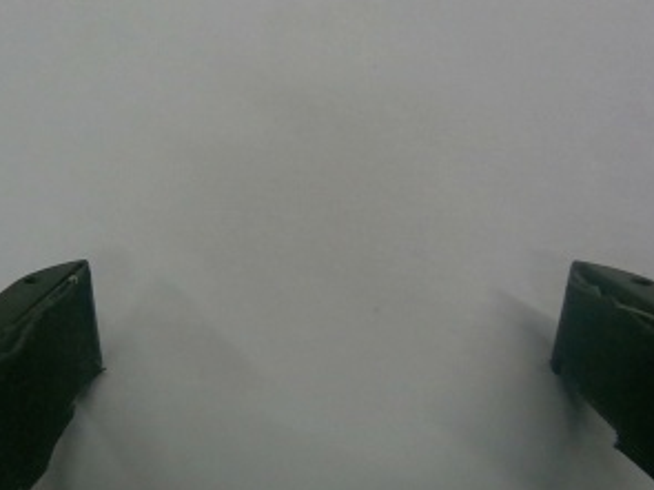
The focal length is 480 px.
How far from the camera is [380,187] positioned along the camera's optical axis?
0.428ft

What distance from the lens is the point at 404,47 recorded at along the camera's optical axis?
0.486 feet

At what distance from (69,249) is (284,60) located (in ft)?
0.27

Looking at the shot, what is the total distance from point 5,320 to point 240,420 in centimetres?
5.7

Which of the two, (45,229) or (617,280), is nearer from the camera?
(617,280)

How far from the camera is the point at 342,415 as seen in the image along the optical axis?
110 mm

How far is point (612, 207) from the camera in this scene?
0.438 ft

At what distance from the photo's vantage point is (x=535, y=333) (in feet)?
0.40

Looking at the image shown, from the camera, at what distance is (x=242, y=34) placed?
14.6cm

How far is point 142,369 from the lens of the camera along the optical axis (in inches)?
4.27

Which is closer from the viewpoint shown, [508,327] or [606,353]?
[606,353]

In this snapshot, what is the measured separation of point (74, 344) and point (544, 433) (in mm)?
102

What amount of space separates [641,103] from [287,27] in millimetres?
105

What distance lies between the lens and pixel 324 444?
0.352ft

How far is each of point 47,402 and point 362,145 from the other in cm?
9.8

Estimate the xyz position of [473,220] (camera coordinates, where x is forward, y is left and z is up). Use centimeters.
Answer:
(12.9, -3.8, 0.6)

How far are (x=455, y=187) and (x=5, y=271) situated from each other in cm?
11.9

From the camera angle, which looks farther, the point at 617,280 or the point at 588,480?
the point at 588,480

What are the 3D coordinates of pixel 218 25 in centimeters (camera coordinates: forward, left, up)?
(14.5, 3.3, 6.7)

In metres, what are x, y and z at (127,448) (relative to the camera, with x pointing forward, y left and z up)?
(0.102, 0.044, -0.045)

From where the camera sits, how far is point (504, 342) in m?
0.12
